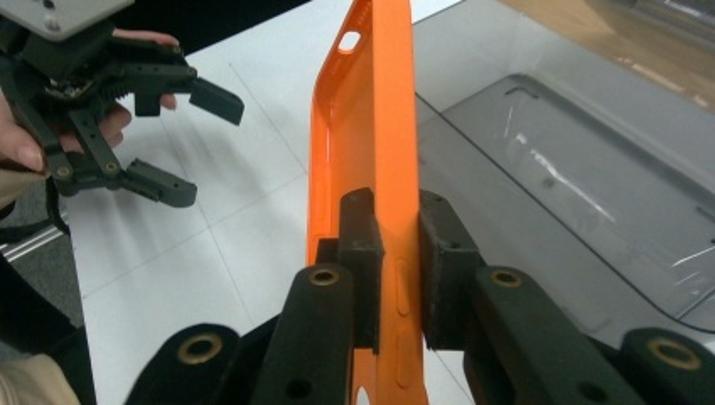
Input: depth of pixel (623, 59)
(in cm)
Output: 33.6
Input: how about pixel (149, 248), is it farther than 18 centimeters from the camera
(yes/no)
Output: yes
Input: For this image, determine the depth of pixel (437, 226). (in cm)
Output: 8.3
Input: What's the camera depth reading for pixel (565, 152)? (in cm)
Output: 29.3
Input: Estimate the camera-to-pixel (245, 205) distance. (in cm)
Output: 30.9
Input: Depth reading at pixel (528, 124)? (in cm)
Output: 31.4
